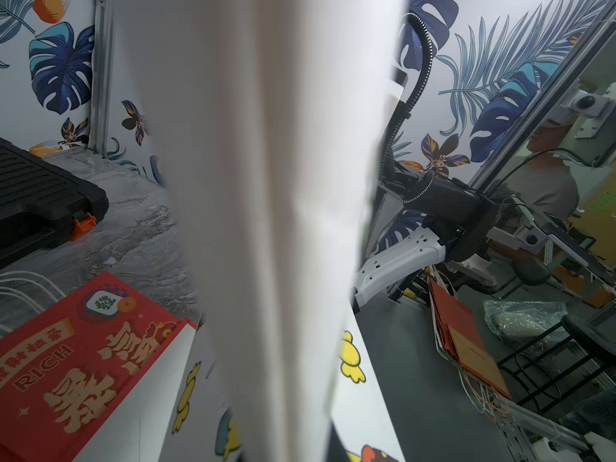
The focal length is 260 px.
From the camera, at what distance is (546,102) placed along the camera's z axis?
586mm

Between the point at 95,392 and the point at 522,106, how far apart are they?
0.947 meters

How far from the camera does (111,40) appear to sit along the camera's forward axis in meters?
0.634

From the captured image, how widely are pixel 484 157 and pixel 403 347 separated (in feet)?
1.637

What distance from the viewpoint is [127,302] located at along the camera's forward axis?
0.429 metres

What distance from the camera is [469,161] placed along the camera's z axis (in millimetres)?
684

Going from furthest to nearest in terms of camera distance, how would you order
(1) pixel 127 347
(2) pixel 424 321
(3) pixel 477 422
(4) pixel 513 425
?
(2) pixel 424 321
(4) pixel 513 425
(1) pixel 127 347
(3) pixel 477 422

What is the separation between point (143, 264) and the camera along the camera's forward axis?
515 millimetres

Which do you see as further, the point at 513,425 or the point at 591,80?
the point at 513,425

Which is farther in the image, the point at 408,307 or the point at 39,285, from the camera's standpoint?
the point at 408,307

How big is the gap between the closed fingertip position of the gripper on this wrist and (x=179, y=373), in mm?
360

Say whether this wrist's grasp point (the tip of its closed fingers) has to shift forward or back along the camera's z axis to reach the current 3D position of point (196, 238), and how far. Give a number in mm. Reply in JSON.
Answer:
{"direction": "back", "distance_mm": 37}

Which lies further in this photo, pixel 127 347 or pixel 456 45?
pixel 456 45

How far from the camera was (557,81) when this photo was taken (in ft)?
1.871

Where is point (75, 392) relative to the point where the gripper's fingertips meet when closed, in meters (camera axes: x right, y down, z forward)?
(-0.289, 0.144, 0.223)

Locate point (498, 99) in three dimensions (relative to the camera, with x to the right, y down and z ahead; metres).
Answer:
(0.443, -0.288, 0.614)

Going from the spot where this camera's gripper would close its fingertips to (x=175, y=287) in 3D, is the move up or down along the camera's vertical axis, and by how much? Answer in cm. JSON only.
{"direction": "down", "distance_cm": 6.0}

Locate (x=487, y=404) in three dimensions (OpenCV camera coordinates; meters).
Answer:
(0.409, 0.372, 0.634)

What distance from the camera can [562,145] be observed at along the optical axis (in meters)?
0.616

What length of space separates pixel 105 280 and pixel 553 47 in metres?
0.988

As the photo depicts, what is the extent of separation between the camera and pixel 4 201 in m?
0.387

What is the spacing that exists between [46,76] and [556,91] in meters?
1.153

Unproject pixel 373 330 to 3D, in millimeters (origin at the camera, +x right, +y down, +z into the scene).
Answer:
(165, 238, 684)

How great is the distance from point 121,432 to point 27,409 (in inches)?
15.04

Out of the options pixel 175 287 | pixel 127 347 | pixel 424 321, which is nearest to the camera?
pixel 127 347

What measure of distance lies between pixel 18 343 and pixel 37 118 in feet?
1.805

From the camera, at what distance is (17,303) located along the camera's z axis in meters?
0.362
